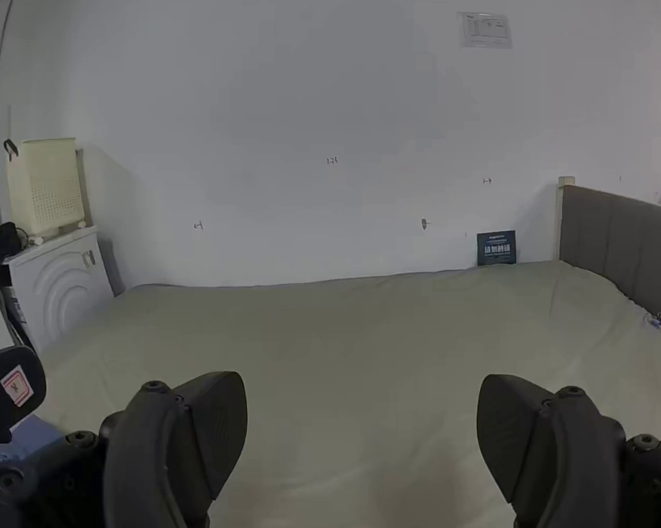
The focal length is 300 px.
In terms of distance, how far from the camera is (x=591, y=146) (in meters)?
0.906

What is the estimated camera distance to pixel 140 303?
1.153m

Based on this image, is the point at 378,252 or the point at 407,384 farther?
the point at 378,252

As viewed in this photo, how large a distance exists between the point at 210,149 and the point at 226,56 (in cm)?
40.5

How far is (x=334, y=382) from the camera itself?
2.014 feet

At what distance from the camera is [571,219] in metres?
0.882

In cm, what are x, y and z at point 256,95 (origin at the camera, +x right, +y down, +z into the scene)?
(-31.1, -66.4, 106.4)

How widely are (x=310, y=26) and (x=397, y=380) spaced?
124.2 cm

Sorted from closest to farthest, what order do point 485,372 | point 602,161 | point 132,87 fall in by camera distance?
point 485,372 → point 602,161 → point 132,87

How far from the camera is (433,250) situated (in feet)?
3.858

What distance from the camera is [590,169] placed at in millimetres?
940

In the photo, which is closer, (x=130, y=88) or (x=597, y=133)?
(x=597, y=133)

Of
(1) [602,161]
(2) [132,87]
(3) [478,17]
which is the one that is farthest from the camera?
(2) [132,87]

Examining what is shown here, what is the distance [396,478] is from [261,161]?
3.705 feet

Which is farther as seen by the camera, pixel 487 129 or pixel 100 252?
pixel 100 252

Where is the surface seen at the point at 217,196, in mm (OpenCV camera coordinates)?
(-492, -280, 1228)

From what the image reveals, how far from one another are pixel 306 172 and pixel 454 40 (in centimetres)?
80.2

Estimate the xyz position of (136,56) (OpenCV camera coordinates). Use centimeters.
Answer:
(-99.5, -98.1, 105.4)

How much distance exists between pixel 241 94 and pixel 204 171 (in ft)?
1.189

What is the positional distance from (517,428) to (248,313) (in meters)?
0.986

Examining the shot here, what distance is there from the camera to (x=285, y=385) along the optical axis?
2.044 feet

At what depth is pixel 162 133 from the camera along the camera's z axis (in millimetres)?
1167

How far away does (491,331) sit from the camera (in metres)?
0.672
